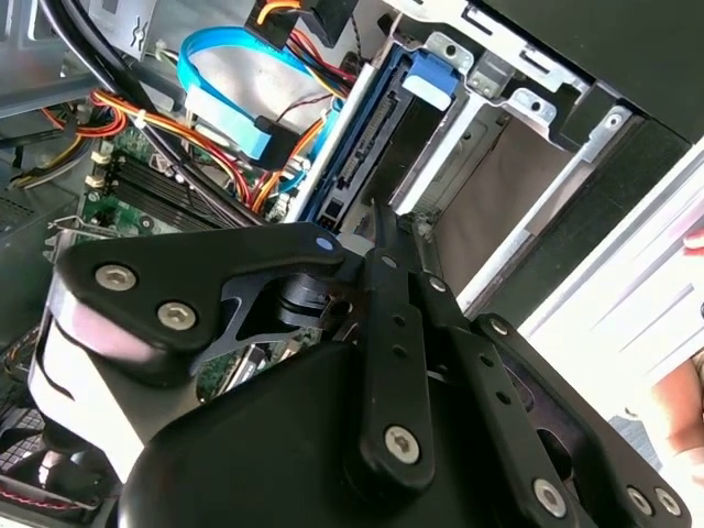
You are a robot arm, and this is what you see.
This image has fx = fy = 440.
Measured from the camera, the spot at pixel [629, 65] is 12.9 centimetres away.
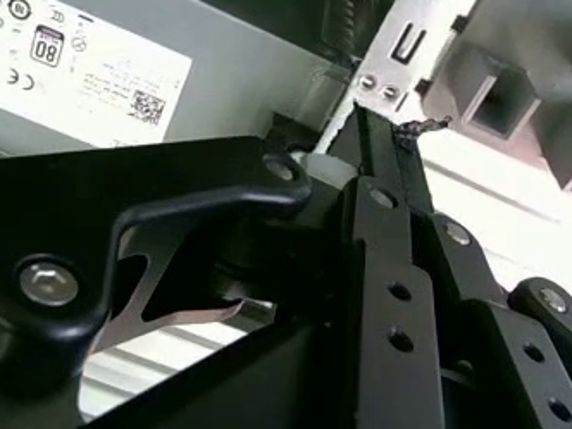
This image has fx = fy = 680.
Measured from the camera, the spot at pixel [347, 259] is 9.9 centimetres away.
